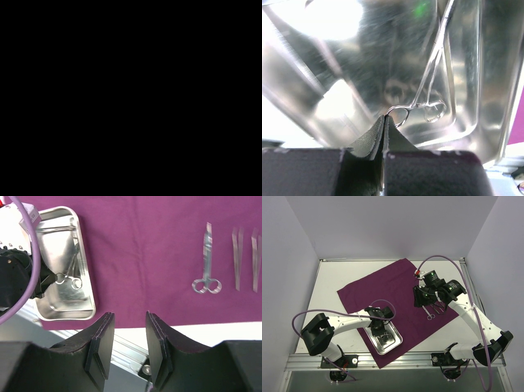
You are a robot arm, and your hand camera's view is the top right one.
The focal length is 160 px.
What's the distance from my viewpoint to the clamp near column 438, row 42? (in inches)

4.9 inches

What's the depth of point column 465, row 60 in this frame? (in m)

0.135 meters

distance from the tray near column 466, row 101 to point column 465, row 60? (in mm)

51 millimeters

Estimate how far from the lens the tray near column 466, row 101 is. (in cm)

16.8 centimeters

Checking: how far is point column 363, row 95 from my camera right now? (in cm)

15.6 centimeters

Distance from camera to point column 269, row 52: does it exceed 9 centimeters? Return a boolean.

true

